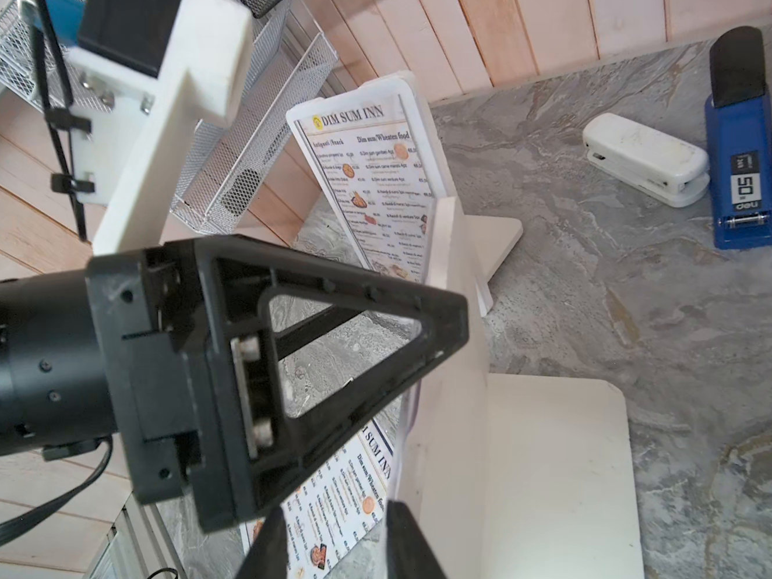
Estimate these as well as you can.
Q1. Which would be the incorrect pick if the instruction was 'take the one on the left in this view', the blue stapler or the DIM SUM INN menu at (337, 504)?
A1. the blue stapler

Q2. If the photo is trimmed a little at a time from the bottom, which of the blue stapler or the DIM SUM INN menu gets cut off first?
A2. the DIM SUM INN menu

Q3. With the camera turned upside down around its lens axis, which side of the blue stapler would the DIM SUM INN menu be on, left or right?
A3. right

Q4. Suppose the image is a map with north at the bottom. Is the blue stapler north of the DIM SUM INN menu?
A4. no

